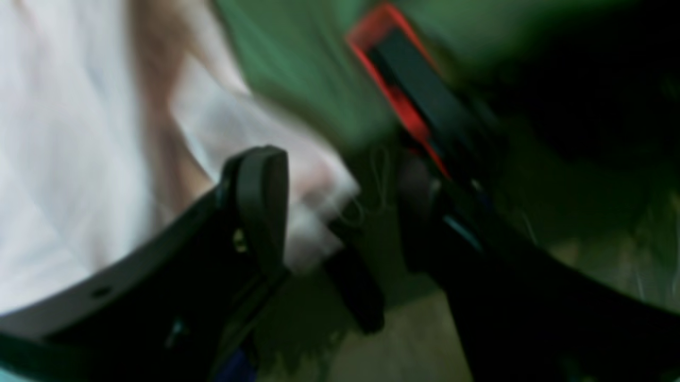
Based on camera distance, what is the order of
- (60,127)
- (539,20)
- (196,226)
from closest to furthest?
(196,226), (539,20), (60,127)

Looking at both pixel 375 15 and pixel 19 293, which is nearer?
pixel 375 15

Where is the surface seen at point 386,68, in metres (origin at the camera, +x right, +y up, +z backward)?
(0.022, 0.059, -0.139)

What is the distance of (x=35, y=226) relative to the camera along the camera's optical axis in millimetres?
203

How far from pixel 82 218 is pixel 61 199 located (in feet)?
0.064

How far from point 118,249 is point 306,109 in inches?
6.29

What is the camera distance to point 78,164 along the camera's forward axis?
190 mm

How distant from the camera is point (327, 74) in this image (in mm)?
156

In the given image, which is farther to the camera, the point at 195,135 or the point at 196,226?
the point at 195,135

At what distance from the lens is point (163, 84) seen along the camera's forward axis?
174mm

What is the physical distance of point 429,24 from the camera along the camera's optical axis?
0.143 m

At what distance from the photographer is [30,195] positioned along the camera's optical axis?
19.9 cm

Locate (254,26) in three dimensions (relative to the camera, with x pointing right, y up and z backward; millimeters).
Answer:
(-47, 90, -159)

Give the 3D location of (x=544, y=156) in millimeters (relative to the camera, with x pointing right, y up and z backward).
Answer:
(105, 18, -149)

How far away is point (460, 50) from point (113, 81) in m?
0.200

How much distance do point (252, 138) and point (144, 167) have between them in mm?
75

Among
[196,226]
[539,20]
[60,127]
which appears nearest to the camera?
[196,226]

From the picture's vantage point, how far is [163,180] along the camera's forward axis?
0.604 feet

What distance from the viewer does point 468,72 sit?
0.145 m

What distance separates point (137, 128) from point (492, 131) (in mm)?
199

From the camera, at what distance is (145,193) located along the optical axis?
186mm

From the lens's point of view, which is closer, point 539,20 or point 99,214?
point 539,20

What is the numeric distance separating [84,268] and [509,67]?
11.55 inches
